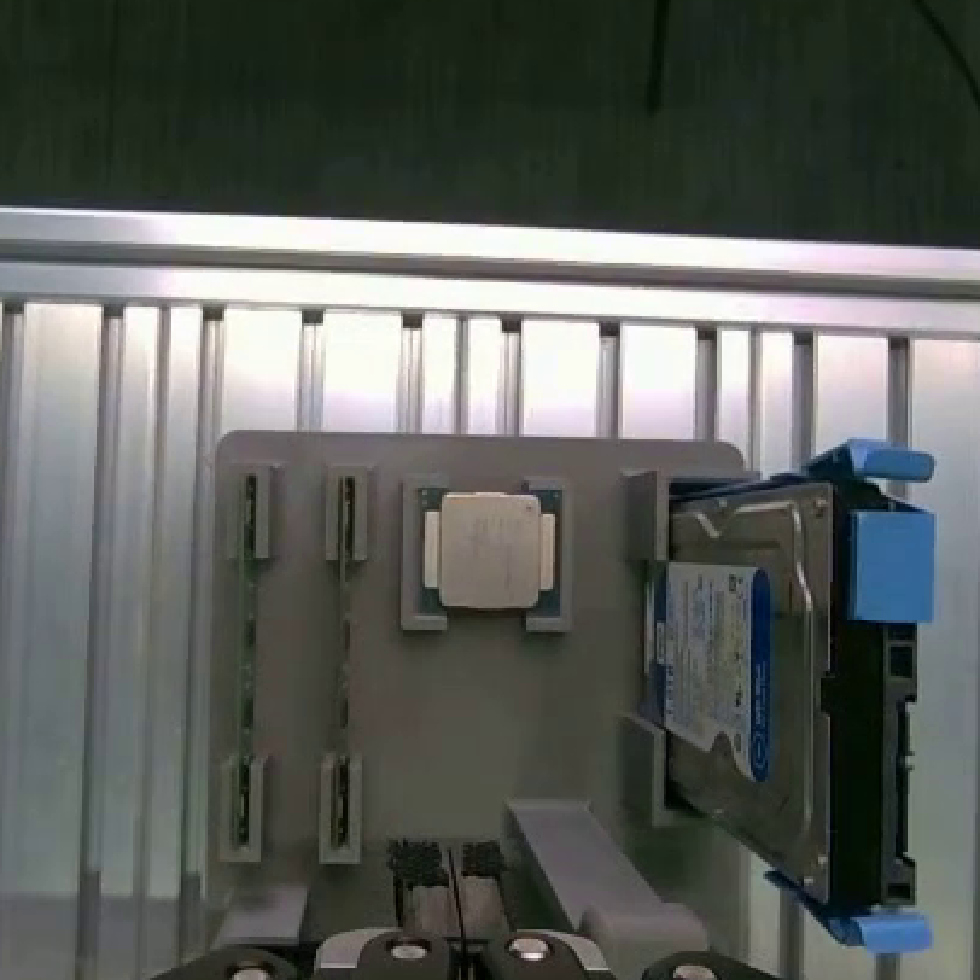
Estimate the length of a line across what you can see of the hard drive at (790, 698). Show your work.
Physical span ≈ 10.3 cm
Edges: (790, 479), (790, 884)
Span in pixels = 884 − 479 = 405 px
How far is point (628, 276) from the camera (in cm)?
38.8
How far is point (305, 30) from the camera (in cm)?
123.7
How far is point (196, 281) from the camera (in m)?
0.38
